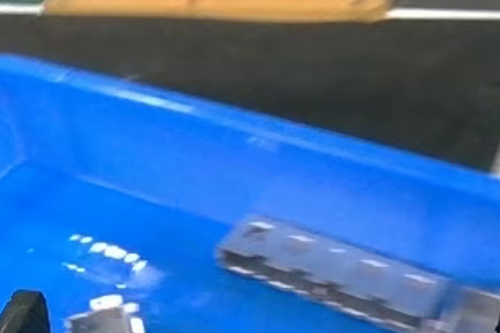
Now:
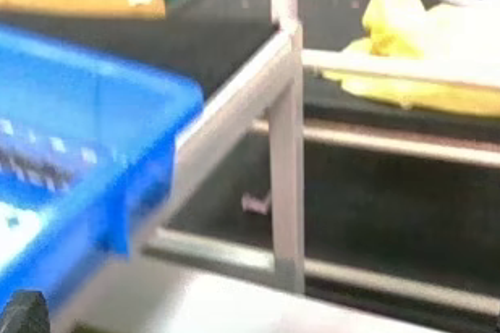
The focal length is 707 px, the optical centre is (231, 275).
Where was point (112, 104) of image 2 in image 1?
[453, 220]
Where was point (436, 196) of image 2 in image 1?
out of view
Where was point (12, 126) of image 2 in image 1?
[307, 239]
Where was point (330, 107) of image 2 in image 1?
out of view
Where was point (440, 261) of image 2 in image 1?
out of view
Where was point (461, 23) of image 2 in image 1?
out of view
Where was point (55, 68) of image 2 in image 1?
[374, 176]
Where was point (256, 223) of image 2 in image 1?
hidden
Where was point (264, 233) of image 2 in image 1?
hidden
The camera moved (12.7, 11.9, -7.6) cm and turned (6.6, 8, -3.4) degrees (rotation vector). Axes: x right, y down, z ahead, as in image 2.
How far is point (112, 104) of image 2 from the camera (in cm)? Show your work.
Same point in image 1: (453, 220)
Lens distortion: small
Corrected for the turn = (453, 220) rotated by (-6.6, -8, 3.4) degrees = (349, 312)
Shift in x = 349 - 112 = 237 px
Pixels from centre = 349 - 231 = 118 px
Depth = (focal length · move right - pixels from centre · move ahead) / shift = (707 · 12.7 - 118 · (-7.6)) / 237 = (8978.9 - (-896.8)) / 237 = 9875.7 / 237 = 41.7 cm
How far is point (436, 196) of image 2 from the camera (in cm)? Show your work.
Same point in image 1: out of view, so can't triangulate
Depth ≈ 139.5 cm
